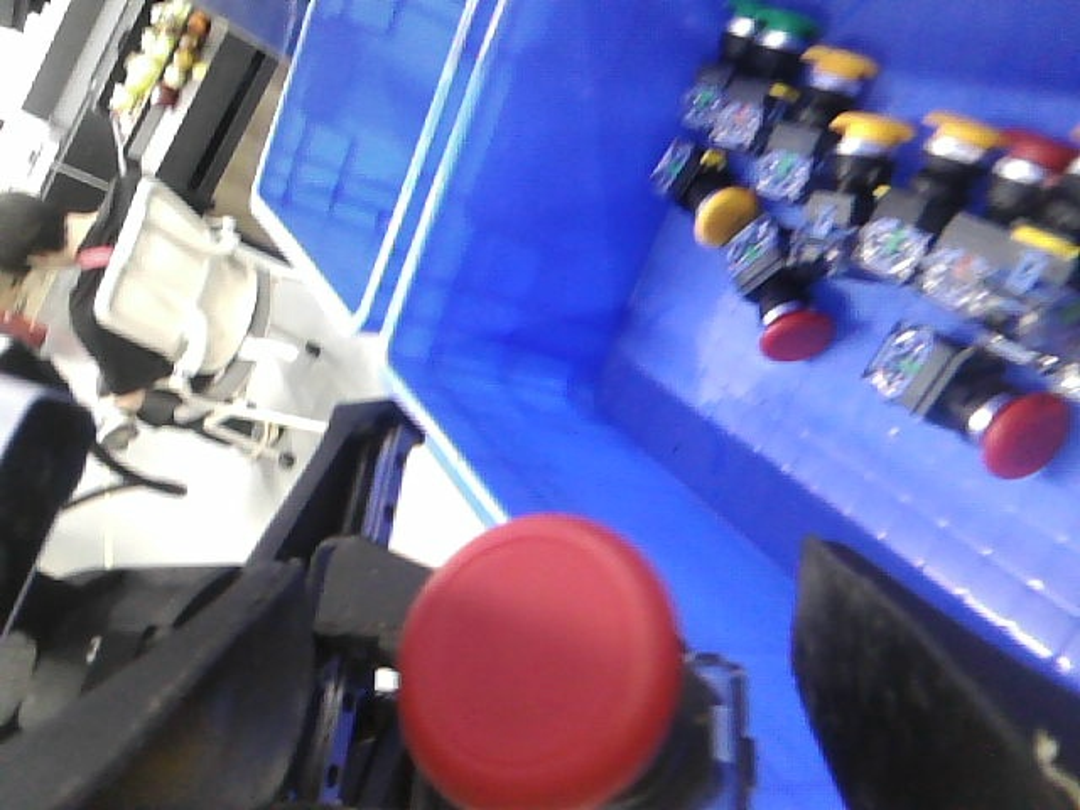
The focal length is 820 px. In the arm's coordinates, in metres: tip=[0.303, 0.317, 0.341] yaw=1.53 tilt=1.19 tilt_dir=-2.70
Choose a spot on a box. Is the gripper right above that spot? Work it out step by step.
Box: pixel (557, 253)
Spot straight below the gripper: (552, 612)
Gap right in the picture ≈ -0.194 m
Gap up in the picture ≈ 0.325 m
Picture right, in the arm's axes = (cos(yaw), sin(yaw)) = (cos(1.53), sin(1.53)) = (0.041, 0.999)
Picture up, in the arm's axes = (-sin(yaw), cos(yaw)) = (-0.999, 0.041)
Move = gap right × picture right + gap up × picture up = -0.194 × (0.041, 0.999) + 0.325 × (-0.999, 0.041) = (-0.333, -0.180) m
Goal = tip + move = (0.303, 0.317) + (-0.333, -0.180) = (-0.030, 0.137) m
Distance to move = √((-0.333)² + (-0.180)²) = 0.379 m
Lined up (within 0.02 m)? 0.379 ≥ 0.02, so no
